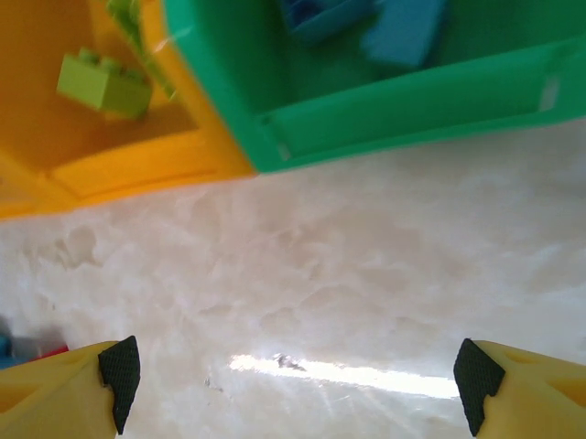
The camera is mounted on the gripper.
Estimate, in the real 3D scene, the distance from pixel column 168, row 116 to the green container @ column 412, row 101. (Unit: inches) 5.4 inches
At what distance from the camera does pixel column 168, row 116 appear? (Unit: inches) 7.9 inches
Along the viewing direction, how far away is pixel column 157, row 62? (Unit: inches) 4.5 inches
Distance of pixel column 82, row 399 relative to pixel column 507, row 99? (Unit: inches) 5.5 inches
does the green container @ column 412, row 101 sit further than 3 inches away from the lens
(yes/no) yes
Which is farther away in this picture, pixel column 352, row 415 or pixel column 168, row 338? pixel column 168, row 338
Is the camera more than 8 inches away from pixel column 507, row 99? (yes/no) no
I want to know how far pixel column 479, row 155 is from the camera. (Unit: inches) 5.9 inches
